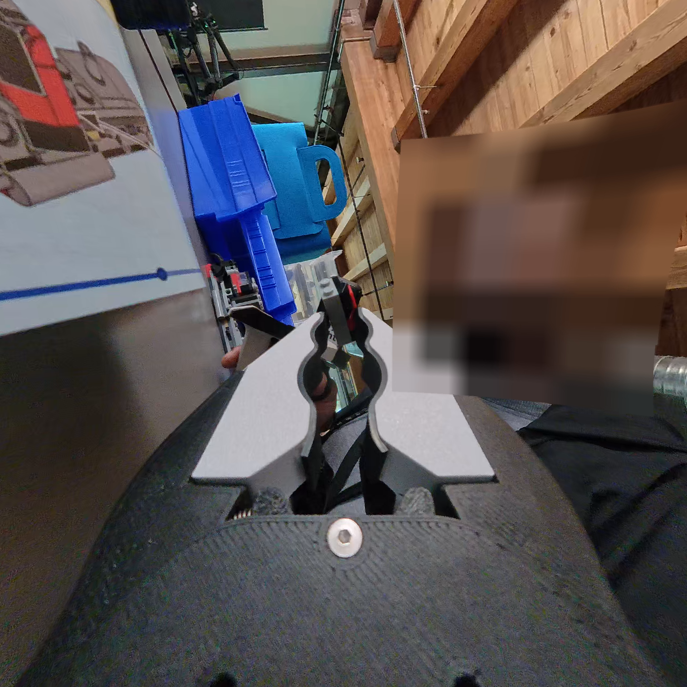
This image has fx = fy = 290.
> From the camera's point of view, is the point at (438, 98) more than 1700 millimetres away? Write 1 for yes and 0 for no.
1
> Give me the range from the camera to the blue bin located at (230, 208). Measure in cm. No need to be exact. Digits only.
35
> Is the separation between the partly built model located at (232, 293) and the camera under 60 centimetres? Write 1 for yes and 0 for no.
1
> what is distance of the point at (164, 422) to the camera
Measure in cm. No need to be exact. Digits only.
13
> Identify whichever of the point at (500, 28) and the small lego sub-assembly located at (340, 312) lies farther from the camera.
point at (500, 28)
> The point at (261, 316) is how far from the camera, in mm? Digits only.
238
